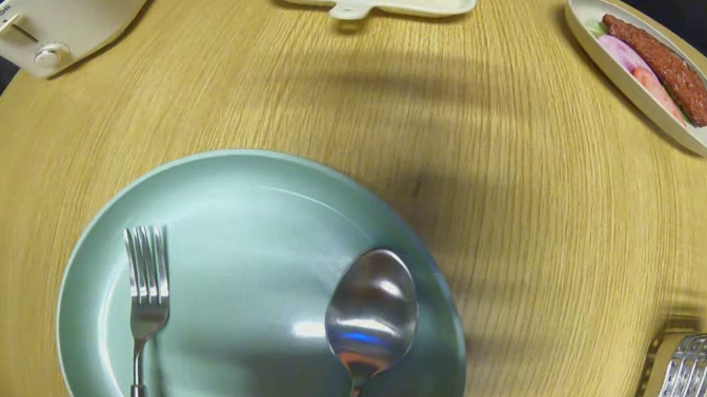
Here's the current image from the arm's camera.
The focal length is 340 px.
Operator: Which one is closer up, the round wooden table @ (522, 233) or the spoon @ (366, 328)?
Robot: the spoon
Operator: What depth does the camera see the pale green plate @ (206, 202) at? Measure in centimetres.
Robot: 16.5 centimetres
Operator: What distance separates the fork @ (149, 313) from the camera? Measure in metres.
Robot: 0.150 metres
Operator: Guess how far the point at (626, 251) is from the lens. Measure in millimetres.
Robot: 157 millimetres
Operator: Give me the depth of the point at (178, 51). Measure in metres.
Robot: 0.227 metres
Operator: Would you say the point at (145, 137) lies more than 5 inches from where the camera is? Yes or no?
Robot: yes
